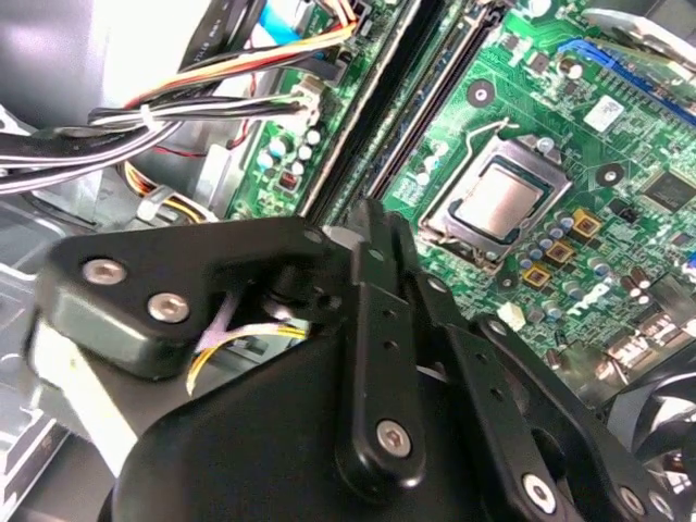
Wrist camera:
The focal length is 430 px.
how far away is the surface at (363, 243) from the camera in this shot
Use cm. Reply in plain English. The z-distance from the camera to the surface at (363, 243) is 13.1 cm.
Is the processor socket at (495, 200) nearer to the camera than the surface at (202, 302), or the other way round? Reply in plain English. Of the surface at (202, 302) and the processor socket at (495, 200), the shallower in depth is the surface at (202, 302).
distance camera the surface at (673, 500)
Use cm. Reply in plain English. Looking through the camera, the surface at (673, 500) is about 8.7 cm away.
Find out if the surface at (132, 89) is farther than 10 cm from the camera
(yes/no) Yes
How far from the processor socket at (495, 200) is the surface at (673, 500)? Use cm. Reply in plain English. Going straight from the surface at (673, 500) to the processor socket at (495, 200) covers 14.6 cm.
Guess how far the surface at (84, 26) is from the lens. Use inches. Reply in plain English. The surface at (84, 26) sits 8.2 in from the camera.
